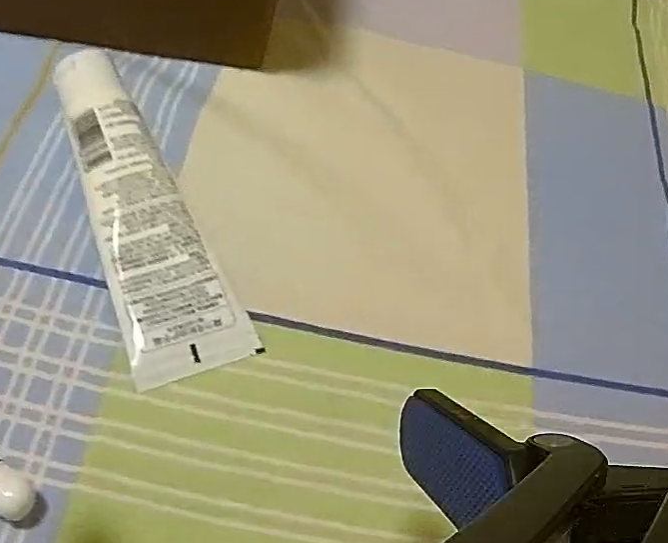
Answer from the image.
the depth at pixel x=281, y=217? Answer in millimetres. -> approx. 279 millimetres
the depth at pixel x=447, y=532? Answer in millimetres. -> approx. 224 millimetres
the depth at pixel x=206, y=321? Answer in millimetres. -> approx. 243 millimetres
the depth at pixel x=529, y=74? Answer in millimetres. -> approx. 355 millimetres
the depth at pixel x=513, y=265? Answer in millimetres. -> approx. 287 millimetres
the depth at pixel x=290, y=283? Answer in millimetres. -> approx. 265 millimetres
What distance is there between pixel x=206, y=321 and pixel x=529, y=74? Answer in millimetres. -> approx. 212 millimetres
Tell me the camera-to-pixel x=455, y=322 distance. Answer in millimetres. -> approx. 268 millimetres
